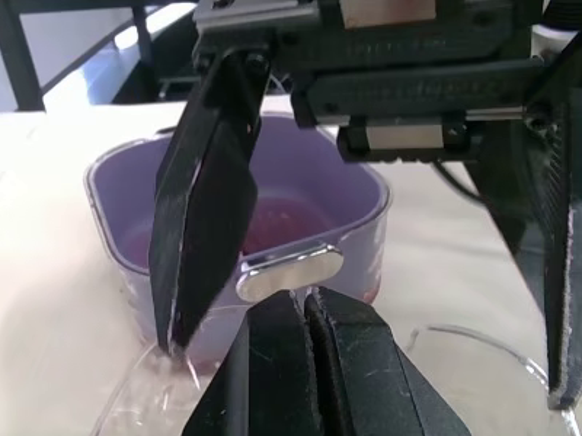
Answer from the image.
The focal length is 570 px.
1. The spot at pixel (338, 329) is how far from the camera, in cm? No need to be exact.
~8 centimetres
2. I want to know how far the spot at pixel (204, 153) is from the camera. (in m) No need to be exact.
~0.13 metres
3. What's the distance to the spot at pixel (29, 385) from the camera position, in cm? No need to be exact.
~29 centimetres
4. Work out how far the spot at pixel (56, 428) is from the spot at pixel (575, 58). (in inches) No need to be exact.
~10 inches
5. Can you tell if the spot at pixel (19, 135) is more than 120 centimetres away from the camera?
Nope
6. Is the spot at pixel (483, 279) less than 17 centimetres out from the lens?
Nope
